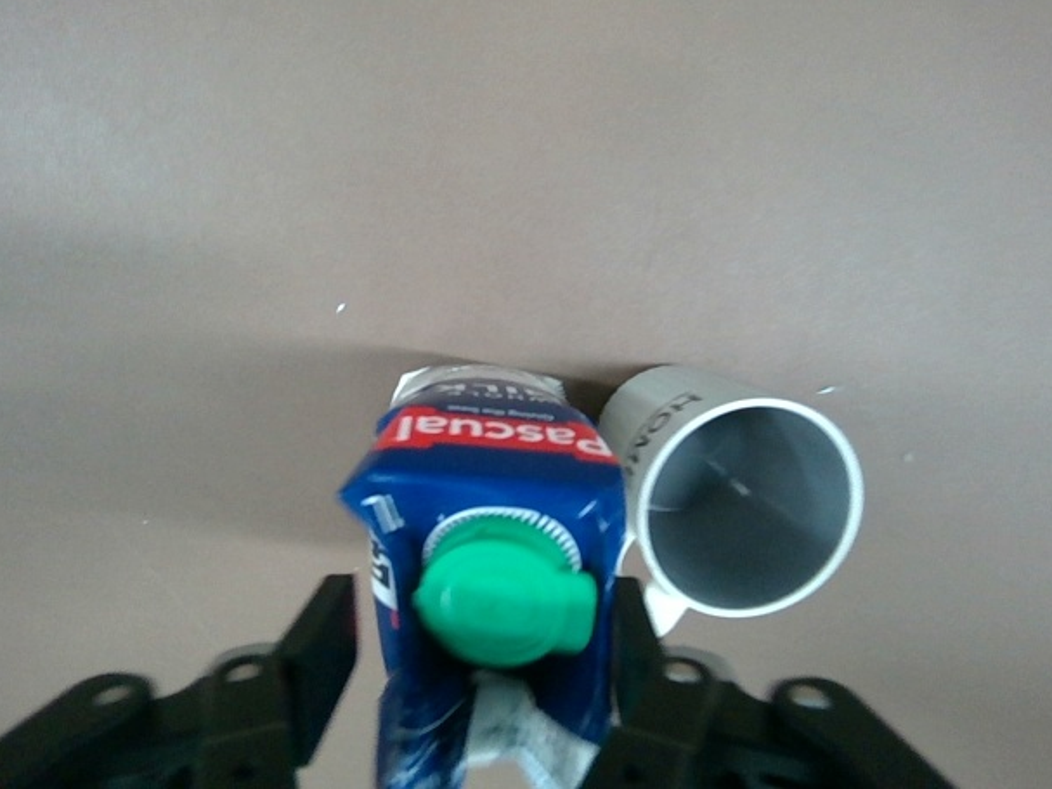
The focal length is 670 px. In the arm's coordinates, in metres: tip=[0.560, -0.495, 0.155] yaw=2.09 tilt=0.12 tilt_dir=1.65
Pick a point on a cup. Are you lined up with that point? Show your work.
Cup: pixel (753, 503)
Going straight down, the gripper lands at: (479, 634)
Offset right in the image ≈ 0.126 m
Offset up in the image ≈ -0.015 m (as if seen from straight overhead; perspective puts the point's pixel above the landing spot)
Image right, in the arm's axes = (cos(yaw), sin(yaw)) = (cos(2.09), sin(2.09)) = (-0.496, 0.868)
Image up, in the arm's axes = (-sin(yaw), cos(yaw)) = (-0.868, -0.496)
Move = offset right · image right + offset up · image up = 0.126 · (-0.496, 0.868) + (-0.015) · (-0.868, -0.496) = (-0.049, 0.117) m
Target = tip + move = (0.560, -0.495) + (-0.049, 0.117) = (0.511, -0.378) m
Length of the move = √((-0.049)² + 0.117²) = 0.127 m
Lined up (within 0.02 m)? 0.127 ≥ 0.02, so no
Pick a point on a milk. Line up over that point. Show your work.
Milk: pixel (482, 477)
Going straight down, the gripper lands at: (479, 634)
Offset right in the image ≈ 0.001 m
Offset up in the image ≈ 0.044 m
Image right, in the arm's axes = (cos(yaw), sin(yaw)) = (cos(2.09), sin(2.09)) = (-0.496, 0.868)
Image up, in the arm's axes = (-sin(yaw), cos(yaw)) = (-0.868, -0.496)
Move = offset right · image right + offset up · image up = 0.001 · (-0.496, 0.868) + 0.044 · (-0.868, -0.496) = (-0.039, -0.021) m
Target = tip + move = (0.560, -0.495) + (-0.039, -0.021) = (0.521, -0.516) m
Length of the move = √((-0.039)² + (-0.021)²) = 0.044 m
Lined up before the move (within 0.02 m)? 0.044 ≥ 0.02, so no
